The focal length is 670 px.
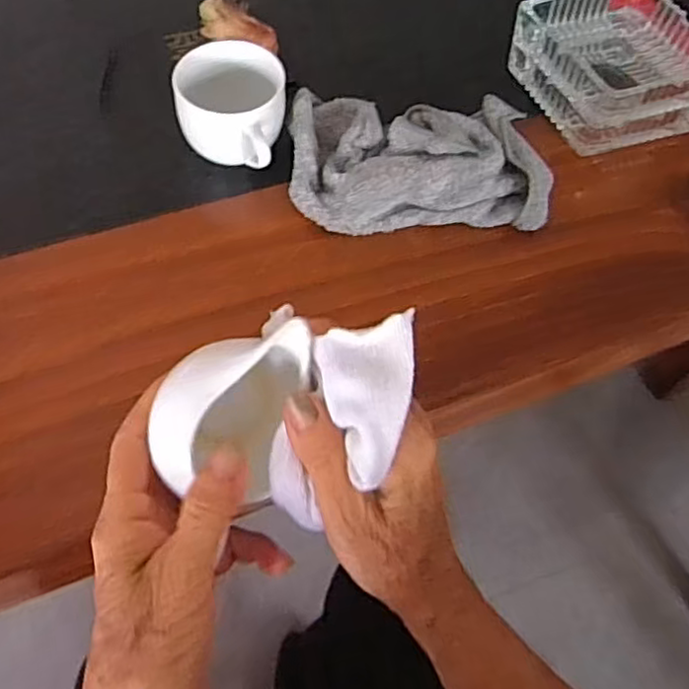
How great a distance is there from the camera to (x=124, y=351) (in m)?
0.409

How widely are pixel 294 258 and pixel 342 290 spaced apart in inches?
1.48

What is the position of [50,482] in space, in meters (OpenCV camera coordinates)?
(-0.156, 0.068, 0.371)

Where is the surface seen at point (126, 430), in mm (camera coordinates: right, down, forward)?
(-102, 36, 323)

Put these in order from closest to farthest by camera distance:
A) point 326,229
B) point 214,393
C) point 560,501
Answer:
1. point 214,393
2. point 326,229
3. point 560,501

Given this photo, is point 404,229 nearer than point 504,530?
Yes

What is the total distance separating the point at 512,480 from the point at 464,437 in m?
0.099

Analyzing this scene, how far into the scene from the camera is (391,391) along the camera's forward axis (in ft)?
0.937

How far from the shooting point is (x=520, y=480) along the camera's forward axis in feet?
3.812

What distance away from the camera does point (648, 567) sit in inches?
43.08

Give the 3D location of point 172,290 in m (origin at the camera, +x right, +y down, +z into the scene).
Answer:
(-0.110, -0.037, 0.424)

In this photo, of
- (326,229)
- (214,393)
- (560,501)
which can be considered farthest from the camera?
(560,501)

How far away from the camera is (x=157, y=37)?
0.533 metres

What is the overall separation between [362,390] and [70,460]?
185 millimetres

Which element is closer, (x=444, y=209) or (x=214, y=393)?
(x=214, y=393)

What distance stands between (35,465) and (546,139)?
42.7 centimetres

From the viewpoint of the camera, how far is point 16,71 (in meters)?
0.498

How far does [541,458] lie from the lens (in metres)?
1.153

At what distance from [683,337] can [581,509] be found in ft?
2.330

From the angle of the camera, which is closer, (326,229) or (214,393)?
(214,393)

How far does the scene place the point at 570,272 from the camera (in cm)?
45.8

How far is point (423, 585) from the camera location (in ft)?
1.044

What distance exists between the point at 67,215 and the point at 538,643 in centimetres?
101.9
